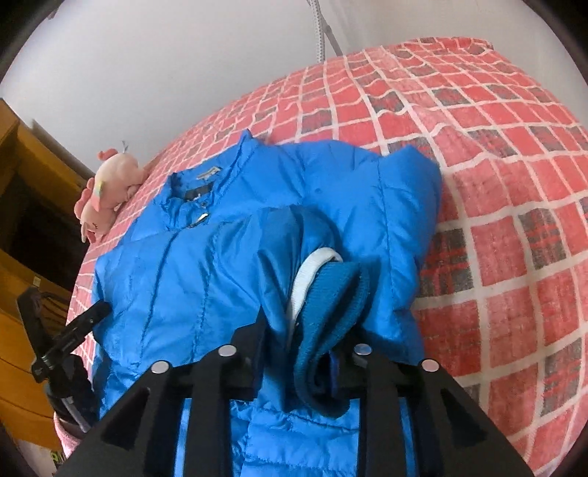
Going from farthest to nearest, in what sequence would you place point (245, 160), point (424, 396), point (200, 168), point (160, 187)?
point (160, 187) > point (200, 168) > point (245, 160) > point (424, 396)

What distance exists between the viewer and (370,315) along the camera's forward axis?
87 mm

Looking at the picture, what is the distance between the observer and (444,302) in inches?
4.37

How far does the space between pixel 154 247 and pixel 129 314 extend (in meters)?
0.075

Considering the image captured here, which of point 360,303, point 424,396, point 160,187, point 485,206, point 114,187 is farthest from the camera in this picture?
point 114,187

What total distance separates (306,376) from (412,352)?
0.047 meters

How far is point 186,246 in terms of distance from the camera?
17.4 centimetres

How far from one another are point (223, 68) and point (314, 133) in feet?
2.639

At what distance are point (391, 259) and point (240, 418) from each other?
13.1 cm

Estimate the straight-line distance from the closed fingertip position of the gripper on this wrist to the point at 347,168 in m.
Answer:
0.117

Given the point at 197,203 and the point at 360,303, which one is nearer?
the point at 360,303

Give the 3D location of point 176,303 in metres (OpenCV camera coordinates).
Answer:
(-0.090, 0.041, 0.153)

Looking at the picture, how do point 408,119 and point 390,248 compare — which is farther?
point 408,119

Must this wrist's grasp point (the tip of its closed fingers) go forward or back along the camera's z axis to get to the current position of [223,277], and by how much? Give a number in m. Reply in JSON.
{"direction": "forward", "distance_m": 0.020}

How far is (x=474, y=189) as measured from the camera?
12.5 centimetres

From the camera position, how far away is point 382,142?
0.187 m

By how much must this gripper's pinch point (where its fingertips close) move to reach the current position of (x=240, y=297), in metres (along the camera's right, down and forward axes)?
(-0.036, -0.006, 0.011)

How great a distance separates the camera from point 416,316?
11.6cm

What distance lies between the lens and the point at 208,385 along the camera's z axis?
5.8cm

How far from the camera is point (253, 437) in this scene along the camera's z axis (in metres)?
0.103

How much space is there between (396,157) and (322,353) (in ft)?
0.357

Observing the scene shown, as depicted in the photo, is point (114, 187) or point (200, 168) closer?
point (200, 168)

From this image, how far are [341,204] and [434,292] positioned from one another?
7.8 centimetres

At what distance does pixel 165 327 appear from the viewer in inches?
5.83

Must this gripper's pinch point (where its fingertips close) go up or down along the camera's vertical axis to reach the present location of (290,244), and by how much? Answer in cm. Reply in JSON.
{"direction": "up", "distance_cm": 3.9}

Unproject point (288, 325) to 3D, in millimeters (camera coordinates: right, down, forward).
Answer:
(-2, 33, 95)

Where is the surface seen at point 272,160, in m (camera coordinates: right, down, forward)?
(-0.022, -0.090, 0.216)
